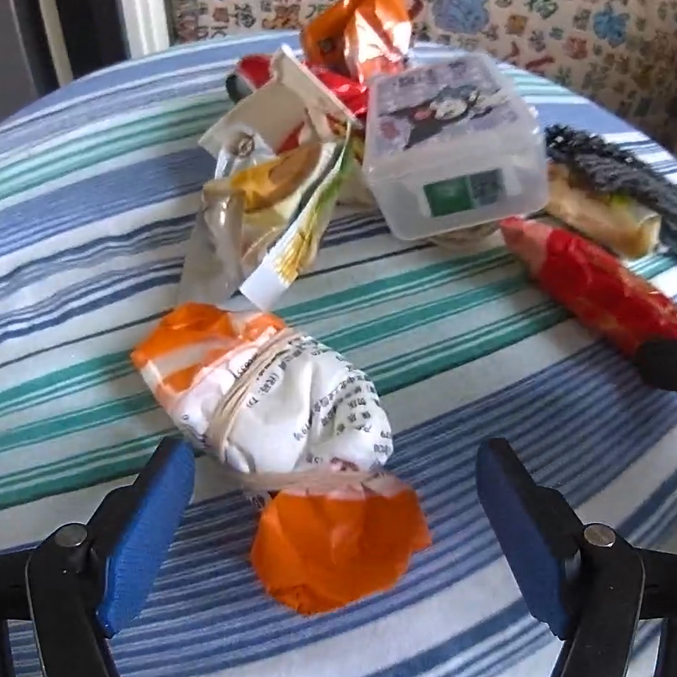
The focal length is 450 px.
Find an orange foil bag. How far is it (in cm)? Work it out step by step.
Location: (298, 427)
Edge pixels: (234, 476), (375, 393)
Span in the image = √((375 − 234)² + (476 − 393)²) = 164 px
Real span ≈ 4.1 cm
Distance from the camera = focal length × real span / span in the image = 450 × 4.1 / 164 = 11.2 cm
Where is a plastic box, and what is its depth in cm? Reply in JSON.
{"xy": [455, 153], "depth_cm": 12.0}
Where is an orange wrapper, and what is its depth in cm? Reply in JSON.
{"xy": [362, 38], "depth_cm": 21.4}
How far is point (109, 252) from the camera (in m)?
0.175
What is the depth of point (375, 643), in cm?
9.6
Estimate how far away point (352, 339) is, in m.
0.155
